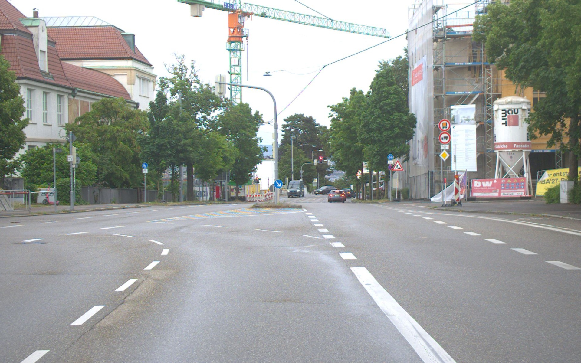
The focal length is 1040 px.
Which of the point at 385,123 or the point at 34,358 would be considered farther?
the point at 385,123

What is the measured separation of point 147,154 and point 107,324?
6842 cm

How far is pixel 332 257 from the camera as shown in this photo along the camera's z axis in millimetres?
18697

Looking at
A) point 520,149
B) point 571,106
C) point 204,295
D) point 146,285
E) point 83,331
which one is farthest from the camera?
point 520,149

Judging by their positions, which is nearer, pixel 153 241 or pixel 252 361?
pixel 252 361

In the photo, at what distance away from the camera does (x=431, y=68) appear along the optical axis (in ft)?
254

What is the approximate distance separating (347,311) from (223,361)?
3.26 meters

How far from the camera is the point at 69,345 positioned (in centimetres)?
925

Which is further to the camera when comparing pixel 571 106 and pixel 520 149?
pixel 520 149

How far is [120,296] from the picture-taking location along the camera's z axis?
12.9 metres

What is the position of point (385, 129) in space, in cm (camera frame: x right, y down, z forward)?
(676, -332, 7243)

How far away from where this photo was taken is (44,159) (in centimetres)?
6433

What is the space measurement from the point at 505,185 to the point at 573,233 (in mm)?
41125

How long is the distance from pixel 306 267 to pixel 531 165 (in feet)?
175

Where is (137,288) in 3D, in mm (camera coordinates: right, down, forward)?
(-1987, 1455, 13677)

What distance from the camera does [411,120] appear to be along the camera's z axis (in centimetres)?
7149

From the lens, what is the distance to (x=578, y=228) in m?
27.7

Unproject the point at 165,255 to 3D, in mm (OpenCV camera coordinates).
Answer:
(-2284, 1436, 19299)

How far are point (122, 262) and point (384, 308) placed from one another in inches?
285

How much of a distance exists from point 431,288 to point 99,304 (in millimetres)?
4347

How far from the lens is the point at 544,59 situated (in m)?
41.8

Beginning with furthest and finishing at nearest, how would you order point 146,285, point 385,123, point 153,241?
point 385,123
point 153,241
point 146,285

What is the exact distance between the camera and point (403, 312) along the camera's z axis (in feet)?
37.2
